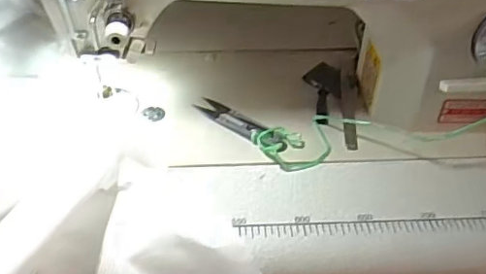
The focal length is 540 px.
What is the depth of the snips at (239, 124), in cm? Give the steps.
Endpoints: (193, 104), (282, 151)
Actual size ≈ 9.2 cm
Size in the image = √((282 − 193)² + (151 − 104)²) = 101 px
Depth = focal length × actual size ÷ size in the image = 540 × 9.2 ÷ 101 = 49.2 cm
